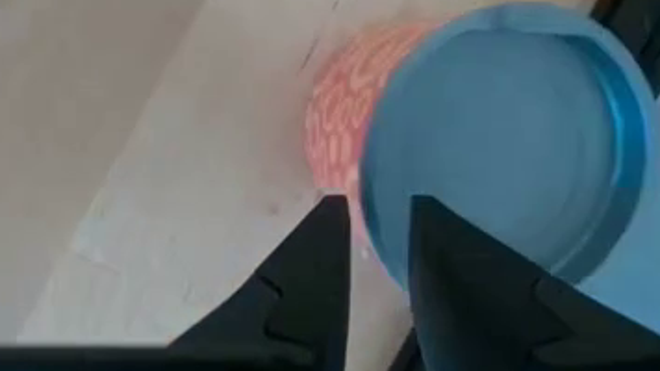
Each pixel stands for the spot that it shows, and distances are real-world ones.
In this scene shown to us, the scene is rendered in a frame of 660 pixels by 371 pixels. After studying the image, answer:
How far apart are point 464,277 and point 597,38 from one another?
0.207 feet

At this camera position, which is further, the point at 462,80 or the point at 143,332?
the point at 143,332

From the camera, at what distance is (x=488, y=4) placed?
0.169 m

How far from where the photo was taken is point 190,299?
16.4 centimetres

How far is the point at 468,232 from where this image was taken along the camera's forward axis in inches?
3.61

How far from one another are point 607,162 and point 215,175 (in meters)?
0.094

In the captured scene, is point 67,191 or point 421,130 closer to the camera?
point 421,130

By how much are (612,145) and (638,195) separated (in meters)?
0.011

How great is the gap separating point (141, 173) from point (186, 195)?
0.013 meters

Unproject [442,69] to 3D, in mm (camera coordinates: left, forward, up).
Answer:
(-21, 113, 22)

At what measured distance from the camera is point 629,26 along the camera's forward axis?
0.554 feet

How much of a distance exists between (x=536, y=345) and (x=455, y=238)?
29 millimetres

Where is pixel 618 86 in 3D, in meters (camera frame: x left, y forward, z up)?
(-0.057, 0.119, 0.020)

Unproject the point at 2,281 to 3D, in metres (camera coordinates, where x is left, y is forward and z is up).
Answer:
(0.083, 0.151, -0.024)

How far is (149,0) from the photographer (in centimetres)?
14.7

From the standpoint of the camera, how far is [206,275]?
0.537 ft

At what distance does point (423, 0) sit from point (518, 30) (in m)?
0.057

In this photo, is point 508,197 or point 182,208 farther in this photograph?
point 182,208

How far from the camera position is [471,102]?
0.378 ft

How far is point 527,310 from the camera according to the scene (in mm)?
69

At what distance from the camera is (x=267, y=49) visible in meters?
0.156
